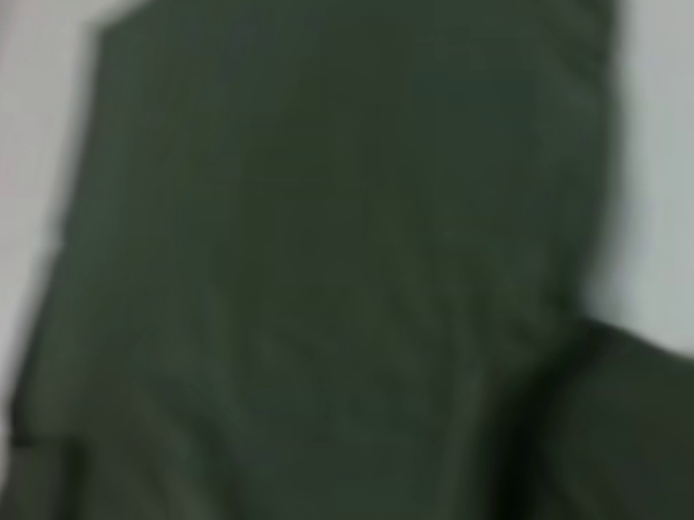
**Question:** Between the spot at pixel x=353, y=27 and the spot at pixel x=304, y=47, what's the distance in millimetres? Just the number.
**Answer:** 46

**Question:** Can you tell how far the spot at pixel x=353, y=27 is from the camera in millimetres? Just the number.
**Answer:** 531

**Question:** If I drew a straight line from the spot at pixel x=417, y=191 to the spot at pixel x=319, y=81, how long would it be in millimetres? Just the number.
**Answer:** 139

